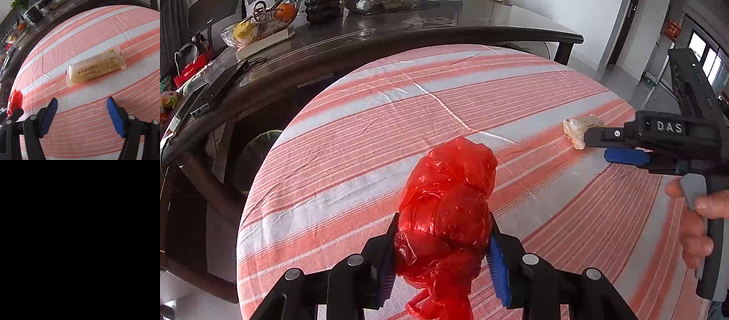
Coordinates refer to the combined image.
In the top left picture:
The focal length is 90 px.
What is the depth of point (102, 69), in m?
0.134
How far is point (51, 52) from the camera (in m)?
0.250
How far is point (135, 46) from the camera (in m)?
0.138
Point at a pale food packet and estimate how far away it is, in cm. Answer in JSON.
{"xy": [96, 68], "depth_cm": 13.4}
